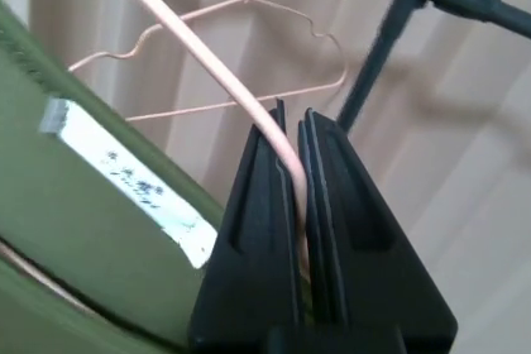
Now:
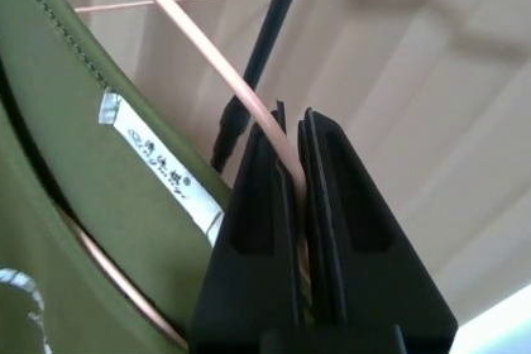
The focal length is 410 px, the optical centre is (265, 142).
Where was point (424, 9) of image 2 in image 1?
[489, 123]
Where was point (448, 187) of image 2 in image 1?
[518, 309]
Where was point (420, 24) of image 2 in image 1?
[486, 137]
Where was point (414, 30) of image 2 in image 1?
[479, 142]
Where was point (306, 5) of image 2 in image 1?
[372, 112]
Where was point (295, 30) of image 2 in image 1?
[359, 134]
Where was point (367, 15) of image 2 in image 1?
[431, 125]
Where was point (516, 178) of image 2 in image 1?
out of view
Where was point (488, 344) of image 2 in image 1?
out of view
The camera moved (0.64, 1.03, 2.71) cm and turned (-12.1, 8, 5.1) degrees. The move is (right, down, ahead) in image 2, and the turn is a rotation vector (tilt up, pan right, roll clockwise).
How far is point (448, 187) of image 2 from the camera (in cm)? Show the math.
Same point in image 1: (518, 309)
Lens distortion: small
Corrected for the turn = (518, 309) rotated by (12.1, -8, -5.1) degrees = (442, 189)
Parallax in x = 442 - 448 = -6 px, too small to triangulate
Depth by eye ≈ 76.4 cm
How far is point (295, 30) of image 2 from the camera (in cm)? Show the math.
Same point in image 1: (359, 134)
Lens distortion: small
Corrected for the turn = (359, 134) rotated by (12.1, -8, -5.1) degrees = (297, 41)
Parallax in y = 41 - 30 = 11 px
Pixels from centre = 41 - 142 = -101 px
Depth = (focal length · move down - pixels from centre · move ahead) / parallax = (410 · 1.03 - (-101) · 2.71) / 11 = (422.3 - (-273.71)) / 11 = 696.01 / 11 = 63.3 cm
